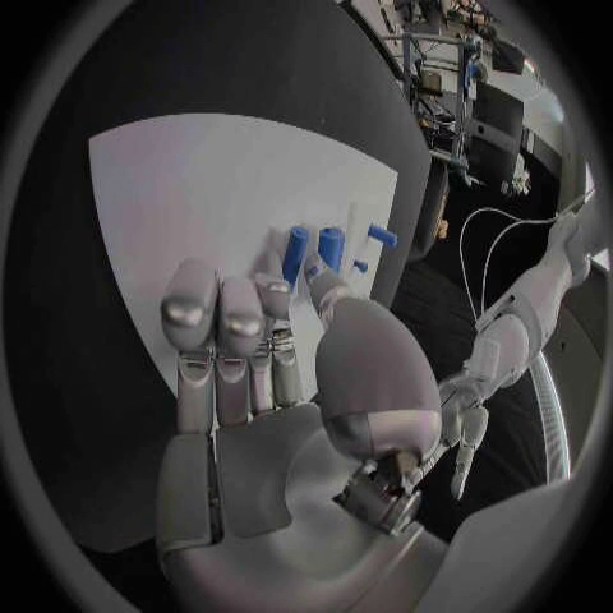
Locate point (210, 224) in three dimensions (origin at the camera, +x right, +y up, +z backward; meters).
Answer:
(-0.057, 0.041, -0.093)

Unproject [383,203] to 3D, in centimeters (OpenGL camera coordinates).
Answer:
(13.9, 13.8, -25.0)

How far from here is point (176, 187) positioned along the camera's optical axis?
0.070 meters

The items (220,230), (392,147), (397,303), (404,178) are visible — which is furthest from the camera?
(397,303)

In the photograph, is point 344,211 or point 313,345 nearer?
point 344,211

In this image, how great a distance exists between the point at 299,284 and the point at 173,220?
122 millimetres

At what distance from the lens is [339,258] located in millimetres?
153

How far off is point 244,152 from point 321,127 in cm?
7.7

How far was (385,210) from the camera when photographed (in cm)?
26.2

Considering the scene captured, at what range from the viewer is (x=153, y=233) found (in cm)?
7.1

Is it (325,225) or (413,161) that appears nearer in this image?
(325,225)

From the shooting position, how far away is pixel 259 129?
8.7cm

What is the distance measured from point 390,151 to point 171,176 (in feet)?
0.961

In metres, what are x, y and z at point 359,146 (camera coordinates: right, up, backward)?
(0.068, 0.148, -0.159)

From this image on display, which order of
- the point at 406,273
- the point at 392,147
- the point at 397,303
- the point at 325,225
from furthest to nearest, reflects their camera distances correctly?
1. the point at 406,273
2. the point at 397,303
3. the point at 392,147
4. the point at 325,225

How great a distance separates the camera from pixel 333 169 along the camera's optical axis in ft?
0.471

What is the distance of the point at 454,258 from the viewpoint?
199.9 cm

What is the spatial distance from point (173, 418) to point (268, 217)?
0.170 m

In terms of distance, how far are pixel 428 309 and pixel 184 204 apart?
191.8 cm

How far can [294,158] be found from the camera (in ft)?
0.371

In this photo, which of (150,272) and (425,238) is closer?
(150,272)

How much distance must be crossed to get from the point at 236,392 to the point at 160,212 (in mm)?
91

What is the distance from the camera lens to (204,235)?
0.307ft
